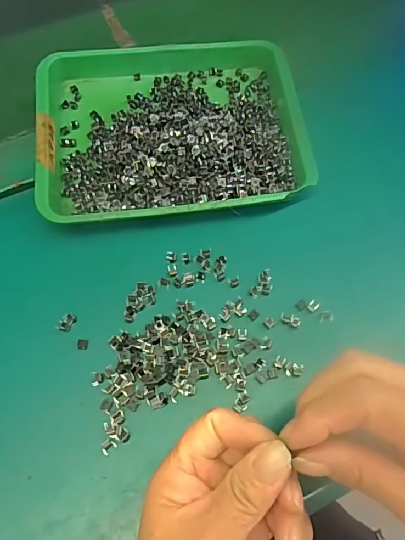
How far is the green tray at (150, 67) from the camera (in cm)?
36.0
